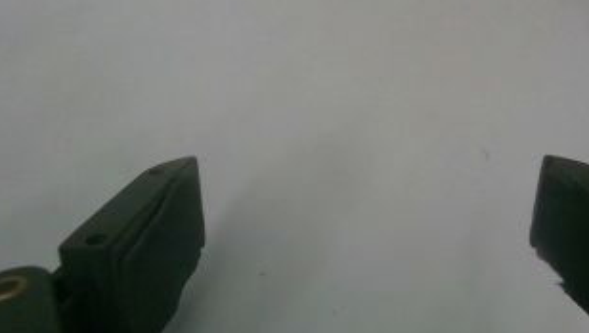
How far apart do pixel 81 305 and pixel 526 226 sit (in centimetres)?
16.0

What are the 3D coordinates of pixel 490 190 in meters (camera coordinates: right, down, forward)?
(0.081, 0.010, 0.166)

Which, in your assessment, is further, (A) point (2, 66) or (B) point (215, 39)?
(B) point (215, 39)

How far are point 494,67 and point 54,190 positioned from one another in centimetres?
18.8

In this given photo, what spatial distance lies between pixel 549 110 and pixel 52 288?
0.210 m

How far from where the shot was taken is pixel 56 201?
126mm

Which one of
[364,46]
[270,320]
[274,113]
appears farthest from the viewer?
[364,46]

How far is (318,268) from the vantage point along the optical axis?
0.450 ft

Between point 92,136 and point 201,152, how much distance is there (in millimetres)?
34

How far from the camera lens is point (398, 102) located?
171 mm

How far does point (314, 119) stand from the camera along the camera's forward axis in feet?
0.518

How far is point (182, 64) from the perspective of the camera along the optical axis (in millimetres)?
153

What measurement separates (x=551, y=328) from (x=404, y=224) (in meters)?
0.068

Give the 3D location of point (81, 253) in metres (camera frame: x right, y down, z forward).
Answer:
(-0.032, 0.013, 0.066)

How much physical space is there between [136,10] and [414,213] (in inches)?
5.04

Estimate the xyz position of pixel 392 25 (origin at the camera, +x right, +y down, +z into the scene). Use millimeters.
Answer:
(46, -65, 186)

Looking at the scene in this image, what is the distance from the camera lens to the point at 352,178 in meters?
0.152

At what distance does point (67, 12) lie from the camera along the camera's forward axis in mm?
150

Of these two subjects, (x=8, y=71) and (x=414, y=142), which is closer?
(x=8, y=71)

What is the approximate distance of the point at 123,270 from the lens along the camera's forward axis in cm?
6.7

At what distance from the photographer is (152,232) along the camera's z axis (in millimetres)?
76

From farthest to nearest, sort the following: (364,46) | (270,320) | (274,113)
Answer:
1. (364,46)
2. (274,113)
3. (270,320)

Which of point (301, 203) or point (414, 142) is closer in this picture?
point (301, 203)
